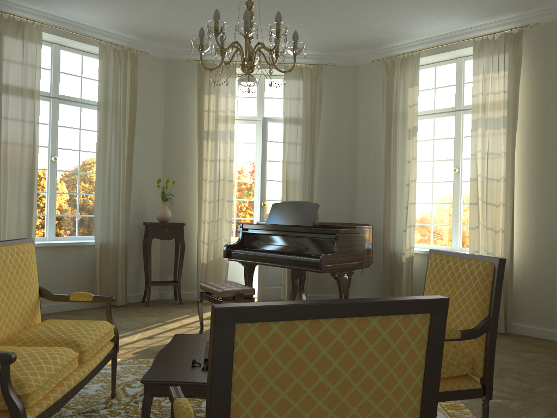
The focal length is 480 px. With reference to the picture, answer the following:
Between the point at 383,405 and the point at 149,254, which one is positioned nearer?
the point at 383,405

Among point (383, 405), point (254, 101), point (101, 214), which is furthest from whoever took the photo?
point (254, 101)

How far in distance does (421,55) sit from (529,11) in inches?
54.0

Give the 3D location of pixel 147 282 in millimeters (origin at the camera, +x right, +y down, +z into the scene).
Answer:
(-1807, 1011, 6663)

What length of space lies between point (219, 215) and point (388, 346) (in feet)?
18.8

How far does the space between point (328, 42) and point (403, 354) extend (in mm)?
5777

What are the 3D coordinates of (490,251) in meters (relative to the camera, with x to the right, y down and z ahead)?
(2.44, 0.49, 5.56)

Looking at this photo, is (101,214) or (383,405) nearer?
(383,405)

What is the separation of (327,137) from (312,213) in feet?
7.14

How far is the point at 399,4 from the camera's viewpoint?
5.25 metres

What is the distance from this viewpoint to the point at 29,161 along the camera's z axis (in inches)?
217

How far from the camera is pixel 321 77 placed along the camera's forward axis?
6922 millimetres

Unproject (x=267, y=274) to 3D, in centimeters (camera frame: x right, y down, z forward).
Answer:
(-16, 97, 712)

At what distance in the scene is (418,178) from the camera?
6.72m

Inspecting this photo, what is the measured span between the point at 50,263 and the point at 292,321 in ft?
18.1

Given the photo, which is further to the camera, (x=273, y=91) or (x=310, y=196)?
(x=273, y=91)

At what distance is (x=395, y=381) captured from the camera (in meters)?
1.33

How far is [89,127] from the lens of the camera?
6564 millimetres

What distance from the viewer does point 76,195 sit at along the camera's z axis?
645 centimetres

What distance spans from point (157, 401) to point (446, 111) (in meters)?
5.14

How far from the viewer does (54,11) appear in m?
5.69

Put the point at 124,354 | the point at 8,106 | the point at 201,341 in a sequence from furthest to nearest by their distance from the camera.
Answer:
the point at 8,106
the point at 124,354
the point at 201,341

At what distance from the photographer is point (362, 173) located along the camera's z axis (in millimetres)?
6986
